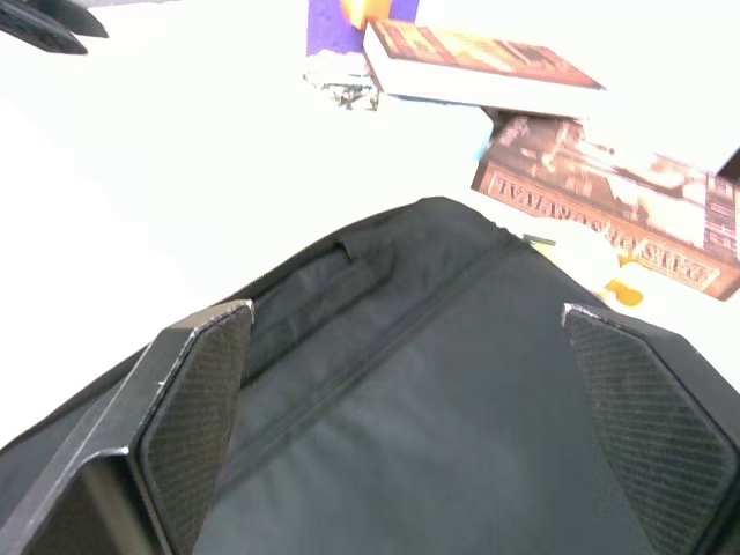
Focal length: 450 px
Quick check: how far is the surface at (132, 278) from the surface at (638, 223)? Answer: about 0.419m
which of the surface at (457, 96) and the surface at (130, 428) does the camera see from farther away Answer: the surface at (457, 96)
The surface at (638, 223) or the surface at (627, 465): which one is nearer the camera? Answer: the surface at (627, 465)
Could you check which is nearer to the camera, the surface at (554, 104) or the surface at (132, 278)? Answer: the surface at (132, 278)
